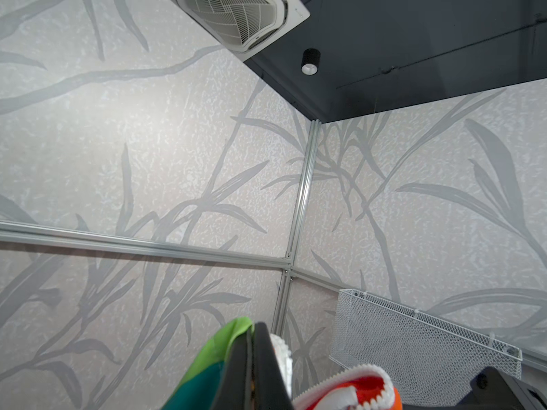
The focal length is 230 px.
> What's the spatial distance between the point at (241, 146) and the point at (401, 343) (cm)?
It's about 68.8cm.
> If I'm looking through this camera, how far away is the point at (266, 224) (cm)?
Depth: 84.1cm.
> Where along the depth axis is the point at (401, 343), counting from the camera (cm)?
Looks like 64.3cm.
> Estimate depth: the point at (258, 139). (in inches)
Maybe 31.0in.
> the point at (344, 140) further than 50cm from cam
yep
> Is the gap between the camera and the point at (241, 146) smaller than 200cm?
yep
